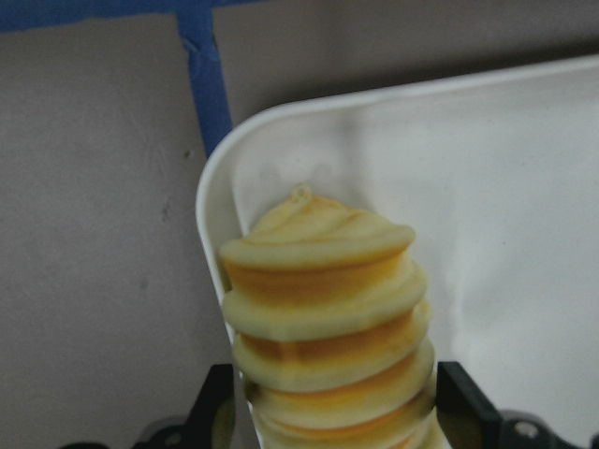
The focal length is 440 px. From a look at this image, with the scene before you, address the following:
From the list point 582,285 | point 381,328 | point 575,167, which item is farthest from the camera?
point 582,285

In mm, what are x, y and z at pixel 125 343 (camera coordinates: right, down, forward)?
(-68, 46, 168)

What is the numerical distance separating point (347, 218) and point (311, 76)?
0.144 feet

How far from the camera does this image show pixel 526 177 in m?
0.146

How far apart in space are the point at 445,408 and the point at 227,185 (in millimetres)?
100

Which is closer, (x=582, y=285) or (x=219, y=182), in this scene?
(x=219, y=182)

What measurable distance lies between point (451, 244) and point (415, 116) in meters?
0.049

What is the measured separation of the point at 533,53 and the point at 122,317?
165 mm

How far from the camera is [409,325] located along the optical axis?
126mm

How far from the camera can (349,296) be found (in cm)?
11.7

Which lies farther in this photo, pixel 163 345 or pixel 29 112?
pixel 163 345

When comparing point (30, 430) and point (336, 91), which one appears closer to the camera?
point (336, 91)

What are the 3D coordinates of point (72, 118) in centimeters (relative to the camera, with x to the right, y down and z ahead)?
(-6.9, -3.2, 13.2)

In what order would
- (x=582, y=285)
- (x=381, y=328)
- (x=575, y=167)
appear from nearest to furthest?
(x=381, y=328), (x=575, y=167), (x=582, y=285)

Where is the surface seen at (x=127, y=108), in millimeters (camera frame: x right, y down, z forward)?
(-52, -35, 131)

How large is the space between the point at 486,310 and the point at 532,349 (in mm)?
31

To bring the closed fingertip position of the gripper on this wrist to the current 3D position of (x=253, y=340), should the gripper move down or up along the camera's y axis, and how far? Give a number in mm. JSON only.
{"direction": "up", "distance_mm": 24}

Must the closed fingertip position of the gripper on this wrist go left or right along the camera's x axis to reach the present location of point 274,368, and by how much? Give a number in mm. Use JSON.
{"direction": "left", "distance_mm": 19}

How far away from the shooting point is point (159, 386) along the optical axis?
178 mm

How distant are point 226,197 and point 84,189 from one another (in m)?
0.046

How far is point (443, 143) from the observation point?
0.139 metres

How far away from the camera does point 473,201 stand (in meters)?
0.148

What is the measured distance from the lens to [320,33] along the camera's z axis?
0.125 metres

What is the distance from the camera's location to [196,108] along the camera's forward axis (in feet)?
0.434

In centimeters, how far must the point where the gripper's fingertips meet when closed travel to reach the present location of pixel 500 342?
7.1

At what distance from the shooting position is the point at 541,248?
0.518ft

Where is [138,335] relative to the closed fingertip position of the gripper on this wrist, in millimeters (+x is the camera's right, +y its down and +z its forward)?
(-74, -15, 6)
